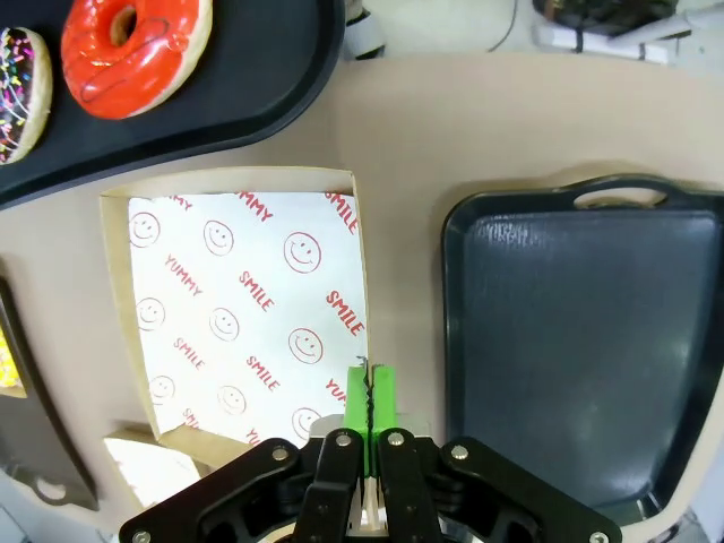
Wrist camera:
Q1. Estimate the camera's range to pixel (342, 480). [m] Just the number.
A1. 0.091

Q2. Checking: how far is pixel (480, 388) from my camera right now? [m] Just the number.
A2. 0.334

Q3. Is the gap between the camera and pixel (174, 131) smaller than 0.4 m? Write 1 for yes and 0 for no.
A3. 1

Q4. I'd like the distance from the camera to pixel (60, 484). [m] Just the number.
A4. 0.481

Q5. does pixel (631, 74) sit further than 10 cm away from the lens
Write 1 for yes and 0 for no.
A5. 1

